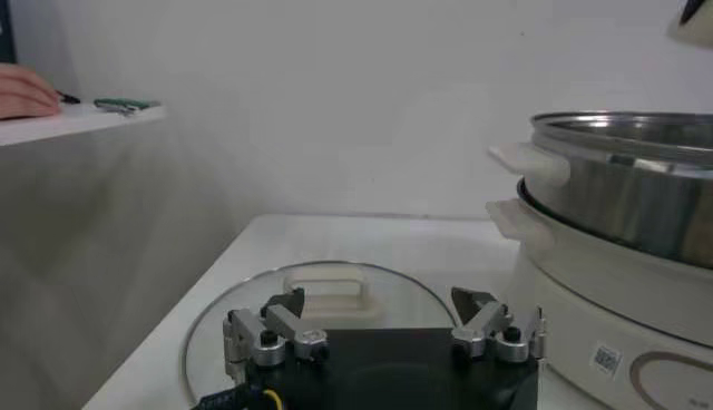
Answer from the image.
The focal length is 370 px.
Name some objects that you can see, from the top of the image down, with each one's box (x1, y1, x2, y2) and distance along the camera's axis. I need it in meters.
1. green tool: [94, 98, 160, 116], 0.487 m
2. white shelf: [0, 104, 165, 146], 0.423 m
3. stainless steel steamer pot: [490, 111, 713, 267], 0.236 m
4. white electric cooker: [487, 184, 713, 410], 0.262 m
5. white electric cooker: [85, 215, 605, 410], 0.564 m
6. glass pot lid: [182, 261, 456, 403], 0.377 m

